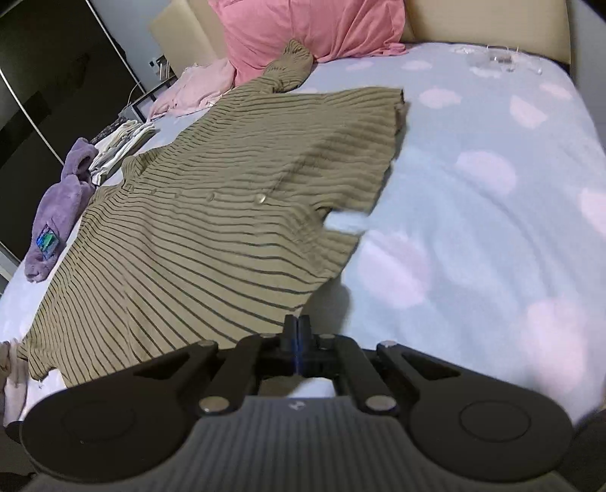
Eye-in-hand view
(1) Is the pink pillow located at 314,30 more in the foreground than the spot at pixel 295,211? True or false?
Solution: false
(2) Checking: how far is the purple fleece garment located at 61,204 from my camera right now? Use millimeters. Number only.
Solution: 656
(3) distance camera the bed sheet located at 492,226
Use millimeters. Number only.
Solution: 180
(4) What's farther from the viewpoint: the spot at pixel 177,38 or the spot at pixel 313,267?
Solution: spot at pixel 177,38
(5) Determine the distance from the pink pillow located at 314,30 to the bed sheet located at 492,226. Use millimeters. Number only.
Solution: 767
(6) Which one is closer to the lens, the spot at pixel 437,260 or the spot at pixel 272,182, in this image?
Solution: spot at pixel 437,260
